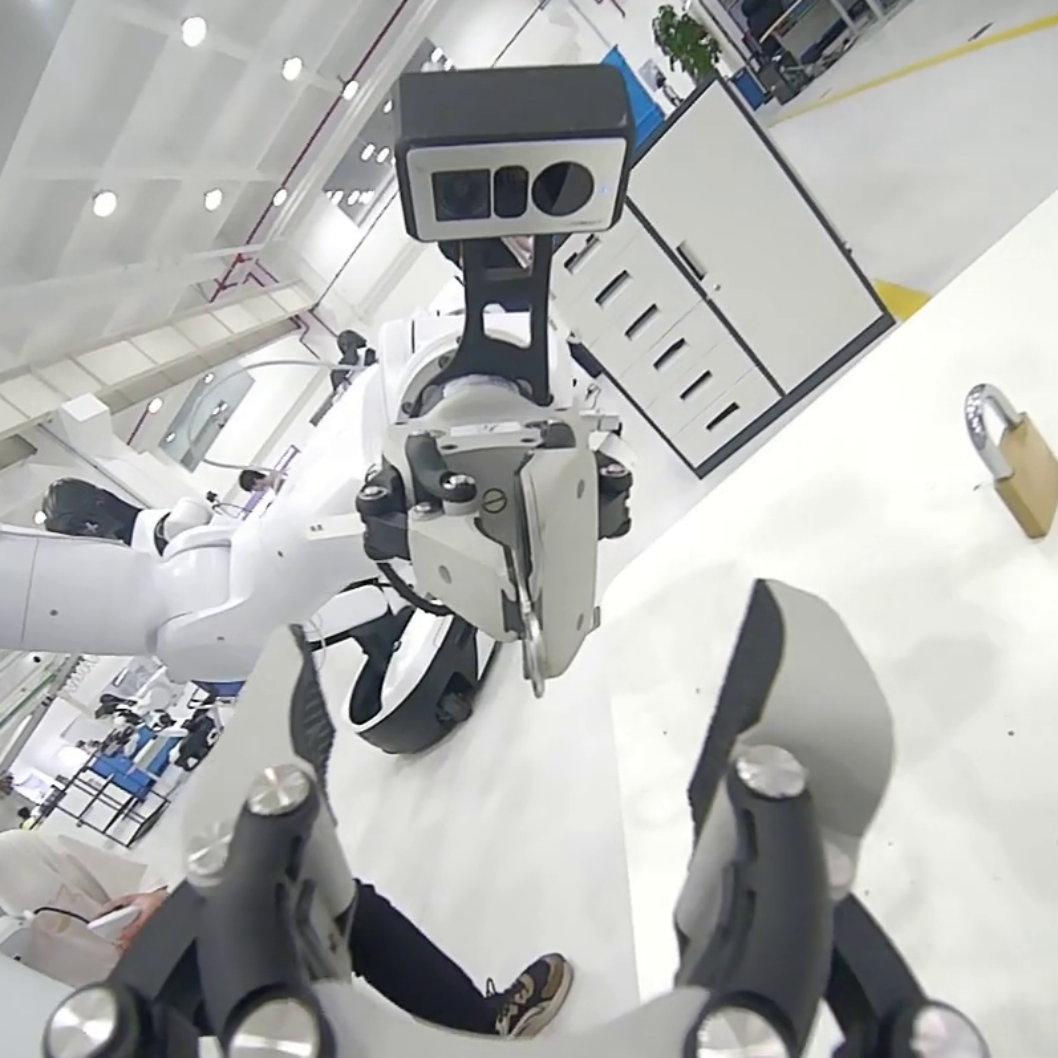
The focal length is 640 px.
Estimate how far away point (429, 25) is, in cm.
485.0
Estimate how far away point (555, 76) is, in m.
0.173
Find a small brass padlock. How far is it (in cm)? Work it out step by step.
Pixel: (1030, 478)
Opposite edges: (980, 385), (1052, 523)
Apparent size = sqrt((1052 - 980)**2 + (523 - 385)**2) = 156 px
Real size ~ 6.4 cm
Depth = focal length * real size / apparent size = 640 * 6.4 / 156 = 26.3 cm
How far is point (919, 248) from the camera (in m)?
2.136
